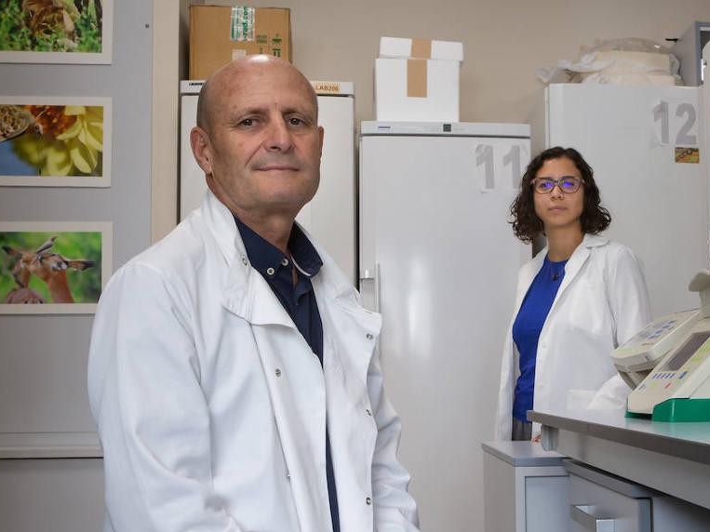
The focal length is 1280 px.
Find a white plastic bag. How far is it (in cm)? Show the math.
Location: (617, 64)
Opposite edges: (537, 72), (677, 60)
Apparent span = sqrt((677 - 537)**2 + (72 - 60)**2) = 141 px
Real span ~ 50.2 cm
Depth = focal length * real span / apparent span = 1280 * 50.2 / 141 = 455.7 cm
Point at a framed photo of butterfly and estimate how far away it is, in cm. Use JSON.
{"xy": [46, 140], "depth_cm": 387.1}
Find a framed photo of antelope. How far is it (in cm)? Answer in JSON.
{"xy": [43, 266], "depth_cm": 383.9}
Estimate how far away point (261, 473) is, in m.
2.302
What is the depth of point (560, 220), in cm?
386.5
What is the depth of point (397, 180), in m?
4.443
